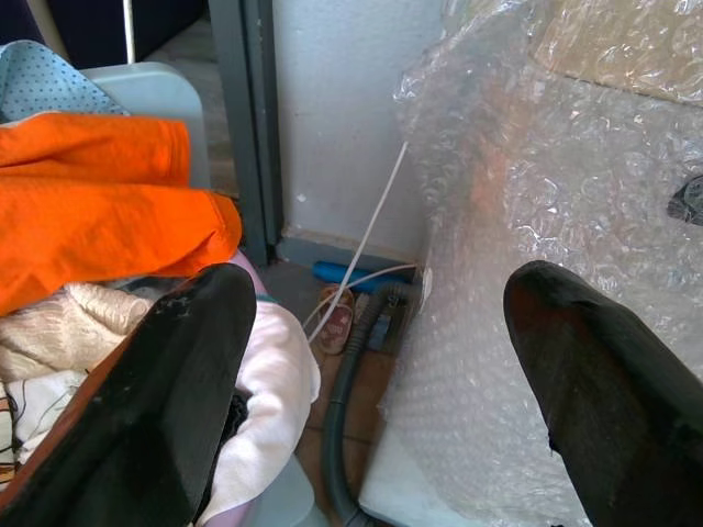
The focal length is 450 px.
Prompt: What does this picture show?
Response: Two dark gripper fingers are seen above a cluttered spot with a pile of clothes on the left, something covered in bubble wrap on the right, and a hose and a shoe on the floor between them.

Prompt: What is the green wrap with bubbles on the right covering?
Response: The bubble wrap is clear, not green.

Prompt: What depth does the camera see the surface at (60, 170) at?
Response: 305 mm

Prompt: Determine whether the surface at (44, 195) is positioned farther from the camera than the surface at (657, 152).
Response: Yes

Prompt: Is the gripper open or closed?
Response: It is open.

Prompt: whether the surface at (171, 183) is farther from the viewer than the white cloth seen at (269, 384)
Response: Yes

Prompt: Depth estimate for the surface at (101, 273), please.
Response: 273 mm

